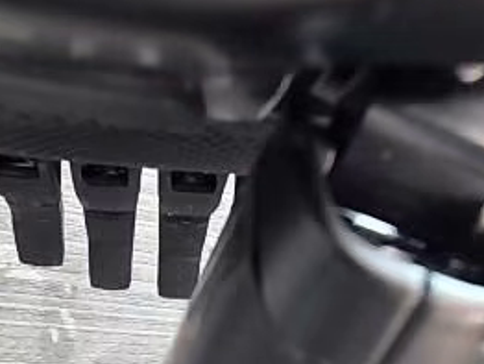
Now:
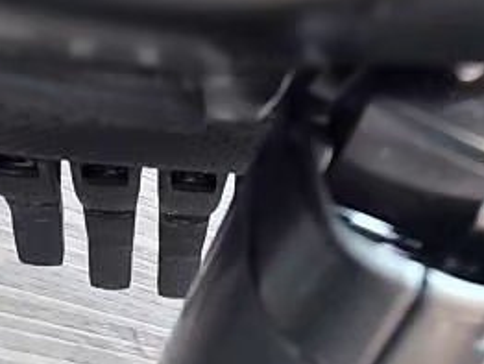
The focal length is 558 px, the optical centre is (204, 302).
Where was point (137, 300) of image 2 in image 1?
hidden
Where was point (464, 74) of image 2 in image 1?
on the gripper
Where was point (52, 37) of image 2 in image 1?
on the gripper
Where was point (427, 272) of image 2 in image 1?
on the gripper
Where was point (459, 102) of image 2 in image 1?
on the gripper
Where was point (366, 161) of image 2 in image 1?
on the gripper
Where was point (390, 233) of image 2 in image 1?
on the gripper
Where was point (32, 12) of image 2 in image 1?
on the gripper
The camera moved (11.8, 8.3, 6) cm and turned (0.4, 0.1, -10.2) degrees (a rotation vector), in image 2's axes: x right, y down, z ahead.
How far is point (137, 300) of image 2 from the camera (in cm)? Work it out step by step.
In image 1: hidden, so can't triangulate
Depth by eye ≈ 73.1 cm
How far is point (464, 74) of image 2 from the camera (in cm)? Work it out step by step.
In image 1: it moves with the camera, so can't triangulate
Depth by eye ≈ 5.2 cm
